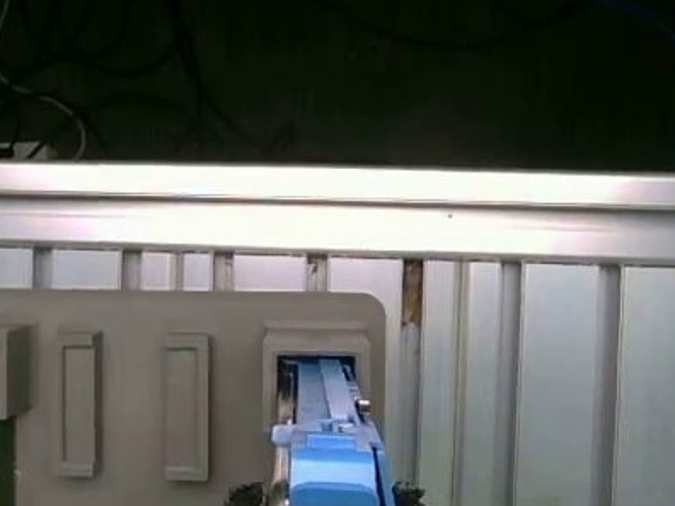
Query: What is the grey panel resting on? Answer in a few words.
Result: The slotted silver surface
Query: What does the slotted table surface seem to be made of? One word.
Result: Metal
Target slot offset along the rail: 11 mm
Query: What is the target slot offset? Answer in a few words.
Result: 11 mm
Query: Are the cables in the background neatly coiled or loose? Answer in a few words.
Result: Loose and tangled
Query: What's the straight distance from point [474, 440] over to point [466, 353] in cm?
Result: 3.7 centimeters.
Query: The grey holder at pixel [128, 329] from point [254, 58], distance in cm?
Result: 90.8 centimeters.
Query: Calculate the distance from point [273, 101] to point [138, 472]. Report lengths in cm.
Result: 90.4 centimeters.
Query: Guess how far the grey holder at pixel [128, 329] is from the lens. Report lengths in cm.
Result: 27.3 centimeters.
